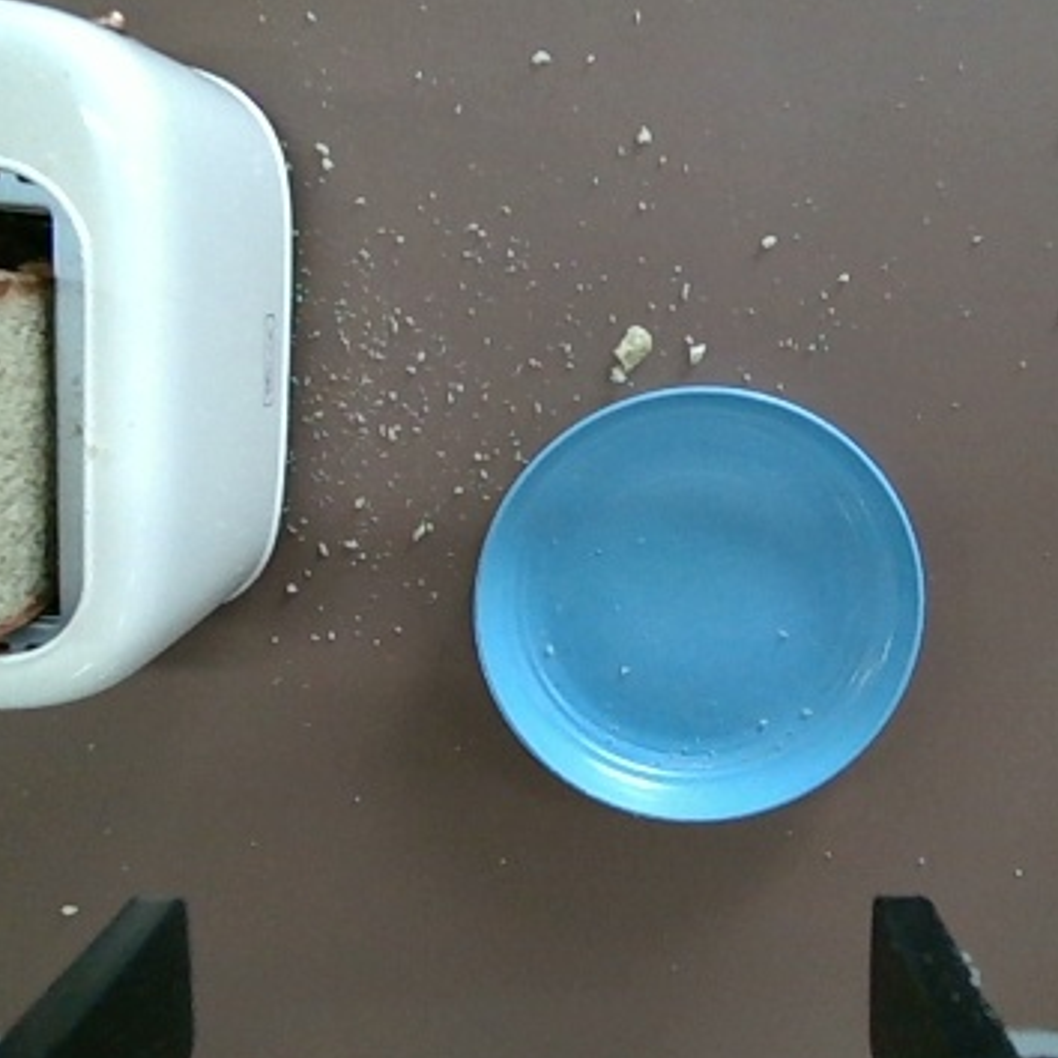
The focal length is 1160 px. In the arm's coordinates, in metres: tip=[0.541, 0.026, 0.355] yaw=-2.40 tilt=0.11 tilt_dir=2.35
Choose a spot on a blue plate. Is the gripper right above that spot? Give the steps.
Blue plate: pixel (700, 605)
Spot straight below the gripper: (580, 471)
Gap right in the image ≈ 0.052 m
Gap up in the image ≈ -0.065 m
Image right, in the arm's axes = (cos(yaw), sin(yaw)) = (cos(-2.40), sin(-2.40)) = (-0.737, -0.675)
Image up, in the arm's axes = (-sin(yaw), cos(yaw)) = (0.675, -0.737)
Move = gap right × image right + gap up × image up = 0.052 × (-0.737, -0.675) + (-0.065) × (0.675, -0.737) = (-0.082, 0.013) m
New position = tip + move = (0.541, 0.026) + (-0.082, 0.013) = (0.459, 0.039) m
Length of the move = √((-0.082)² + 0.013²) = 0.083 m
Lined up (within 0.02 m)? 0.083 ≥ 0.02, so no
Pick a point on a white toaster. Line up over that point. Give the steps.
White toaster: pixel (177, 261)
Spot straight below the gripper: (580, 471)
Gap right in the image ≈ -0.122 m
Gap up in the image ≈ 0.093 m
Image right, in the arm's axes = (cos(yaw), sin(yaw)) = (cos(-2.40), sin(-2.40)) = (-0.737, -0.675)
Image up, in the arm's axes = (-sin(yaw), cos(yaw)) = (0.675, -0.737)
Move = gap right × image right + gap up × image up = -0.122 × (-0.737, -0.675) + 0.093 × (0.675, -0.737) = (0.153, 0.014) m
New position = tip + move = (0.541, 0.026) + (0.153, 0.014) = (0.694, 0.040) m
Length of the move = √(0.153² + 0.014²) = 0.154 m
Lined up already (within 0.02 m)? 0.154 ≥ 0.02, so no
